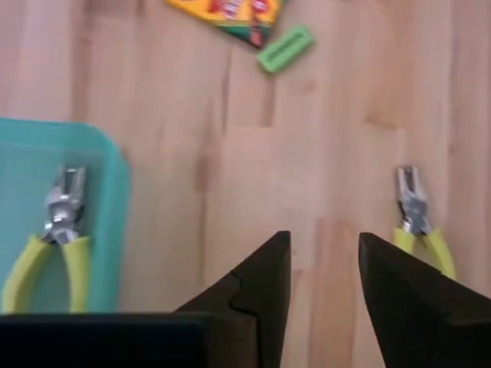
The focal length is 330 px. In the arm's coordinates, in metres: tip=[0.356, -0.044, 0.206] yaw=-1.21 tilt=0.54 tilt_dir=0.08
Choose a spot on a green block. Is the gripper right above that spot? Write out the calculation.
Green block: at (286, 49)
Where the gripper would land: (272, 243)
Error right in the picture ≈ 0.010 m
Error up in the picture ≈ 0.177 m
Picture right, in the arm's axes = (cos(yaw), sin(yaw)) = (cos(-1.21), sin(-1.21)) = (0.353, -0.936)
Picture up, in the arm's axes = (-sin(yaw), cos(yaw)) = (0.936, 0.353)
Move = error right · picture right + error up · picture up = 0.010 · (0.353, -0.936) + 0.177 · (0.936, 0.353) = (0.169, 0.053) m
Goal = tip + move = (0.356, -0.044) + (0.169, 0.053) = (0.525, 0.009) m
Length of the move = √(0.169² + 0.053²) = 0.177 m
Lined up (within 0.02 m)? 0.177 ≥ 0.02, so no
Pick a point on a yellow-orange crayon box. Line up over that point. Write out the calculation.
Yellow-orange crayon box: at (243, 16)
Where the gripper would land: (272, 243)
Error right in the picture ≈ -0.030 m
Error up in the picture ≈ 0.204 m
Picture right, in the arm's axes = (cos(yaw), sin(yaw)) = (cos(-1.21), sin(-1.21)) = (0.353, -0.936)
Picture up, in the arm's axes = (-sin(yaw), cos(yaw)) = (0.936, 0.353)
Move = error right · picture right + error up · picture up = -0.030 · (0.353, -0.936) + 0.204 · (0.936, 0.353) = (0.180, 0.100) m
Goal = tip + move = (0.356, -0.044) + (0.180, 0.100) = (0.536, 0.056) m
Length of the move = √(0.180² + 0.100²) = 0.206 m
Lined up before the move (within 0.02 m)? 0.206 ≥ 0.02, so no
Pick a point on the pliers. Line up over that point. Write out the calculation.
Pliers: at (63, 204)
Where the gripper would land: (272, 243)
Error right in the picture ≈ -0.168 m
Error up in the picture ≈ 0.030 m
Picture right, in the arm's axes = (cos(yaw), sin(yaw)) = (cos(-1.21), sin(-1.21)) = (0.353, -0.936)
Picture up, in the arm's axes = (-sin(yaw), cos(yaw)) = (0.936, 0.353)
Move = error right · picture right + error up · picture up = -0.168 · (0.353, -0.936) + 0.030 · (0.936, 0.353) = (-0.031, 0.168) m
Goal = tip + move = (0.356, -0.044) + (-0.031, 0.168) = (0.325, 0.124) m
Length of the move = √((-0.031)² + 0.168²) = 0.171 m
Lined up before the move (within 0.02 m)? 0.171 ≥ 0.02, so no
